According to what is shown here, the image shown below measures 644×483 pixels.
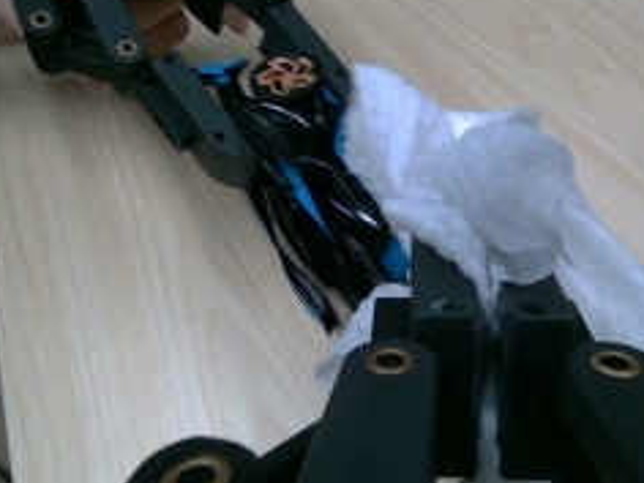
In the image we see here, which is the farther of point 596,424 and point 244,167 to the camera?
point 244,167

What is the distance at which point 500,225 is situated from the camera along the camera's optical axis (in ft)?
0.290

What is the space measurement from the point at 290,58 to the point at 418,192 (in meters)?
0.098

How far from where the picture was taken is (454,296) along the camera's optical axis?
80 millimetres

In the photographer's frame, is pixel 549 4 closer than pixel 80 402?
No

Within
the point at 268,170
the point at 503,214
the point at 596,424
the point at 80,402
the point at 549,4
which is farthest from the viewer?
the point at 549,4

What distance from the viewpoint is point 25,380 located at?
0.674ft

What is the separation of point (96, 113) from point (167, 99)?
12.5 cm

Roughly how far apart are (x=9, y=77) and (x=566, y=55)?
0.272 metres

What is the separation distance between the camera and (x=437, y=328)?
0.076 meters

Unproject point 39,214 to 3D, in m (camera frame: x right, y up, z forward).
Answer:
(-0.110, 0.011, 0.252)

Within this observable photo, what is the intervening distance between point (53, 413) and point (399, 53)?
0.200 meters

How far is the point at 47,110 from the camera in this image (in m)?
0.295

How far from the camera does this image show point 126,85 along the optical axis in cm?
18.3

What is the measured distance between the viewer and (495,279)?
86 millimetres

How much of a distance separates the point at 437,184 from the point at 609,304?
1.36 inches

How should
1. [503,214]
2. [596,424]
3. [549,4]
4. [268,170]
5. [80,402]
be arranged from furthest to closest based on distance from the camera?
[549,4] → [80,402] → [268,170] → [503,214] → [596,424]

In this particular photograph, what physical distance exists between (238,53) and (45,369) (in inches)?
6.59

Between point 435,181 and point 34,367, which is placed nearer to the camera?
point 435,181

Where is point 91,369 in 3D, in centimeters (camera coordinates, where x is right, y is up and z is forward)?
(-7.2, -4.1, 20.3)

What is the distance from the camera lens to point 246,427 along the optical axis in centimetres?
18.0

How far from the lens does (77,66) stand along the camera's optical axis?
0.182 meters

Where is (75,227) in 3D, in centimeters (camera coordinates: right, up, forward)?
(-9.3, 0.6, 24.4)
